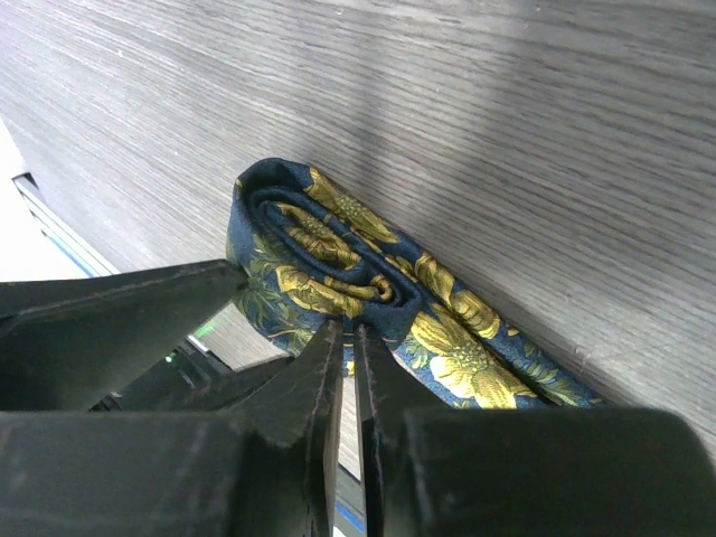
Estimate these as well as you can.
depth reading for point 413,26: 10.6 cm
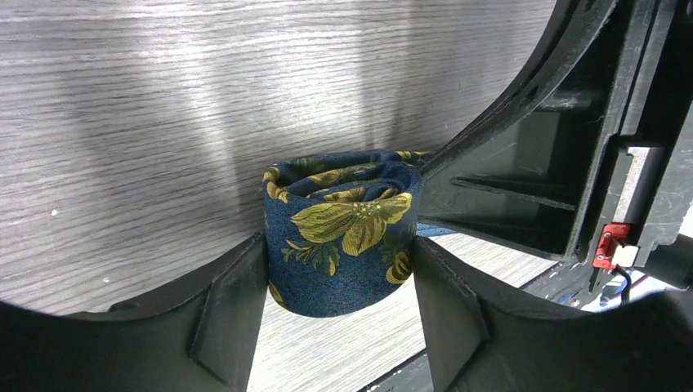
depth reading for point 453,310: 9.4 cm
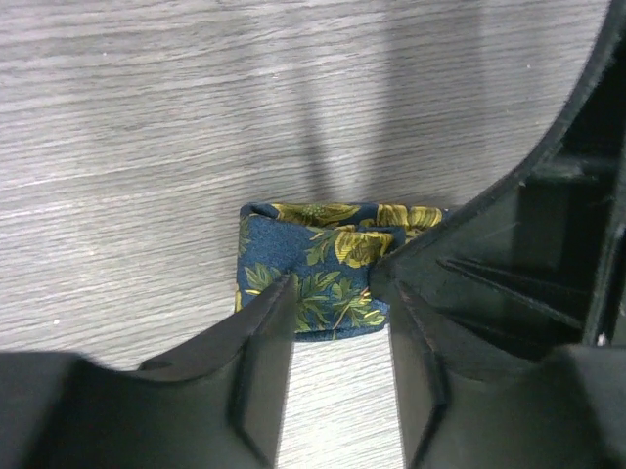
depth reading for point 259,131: 16.6 cm
